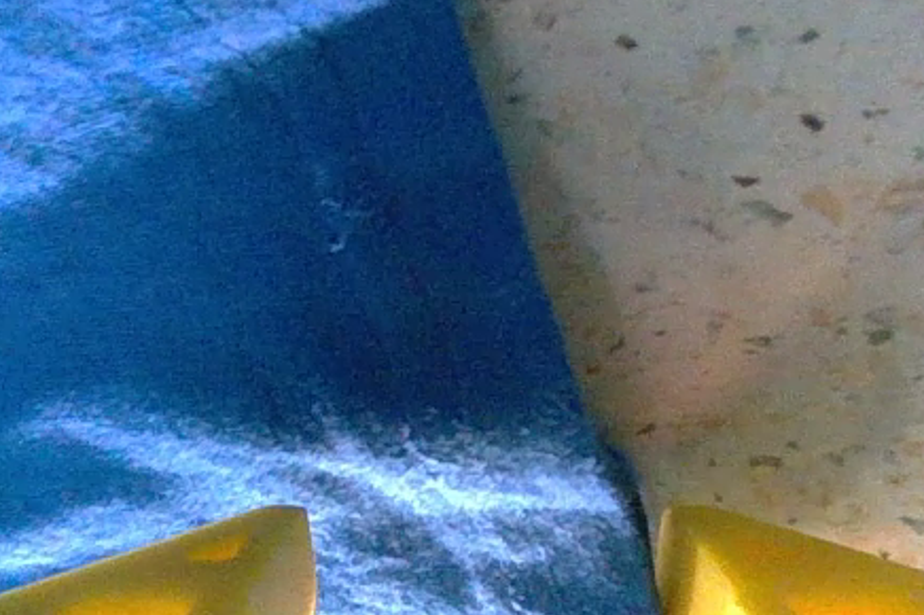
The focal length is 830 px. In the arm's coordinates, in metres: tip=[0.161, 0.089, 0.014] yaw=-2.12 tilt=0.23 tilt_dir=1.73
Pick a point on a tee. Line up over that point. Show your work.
Tee: pixel (47, 145)
Spot straight below the gripper: (488, 523)
Error right in the image ≈ -0.041 m
Error up in the image ≈ 0.045 m
Image right, in the arm's axes = (cos(yaw), sin(yaw)) = (cos(-2.12), sin(-2.12)) = (-0.522, -0.853)
Image up, in the arm's axes = (-sin(yaw), cos(yaw)) = (0.853, -0.522)
Move = error right · image right + error up · image up = -0.041 · (-0.522, -0.853) + 0.045 · (0.853, -0.522) = (0.060, 0.011) m
New position = tip + move = (0.161, 0.089) + (0.060, 0.011) = (0.221, 0.100) m
Distance to move = √(0.060² + 0.011²) = 0.061 m
Lined up to begin with (within 0.02 m)? 0.061 ≥ 0.02, so no
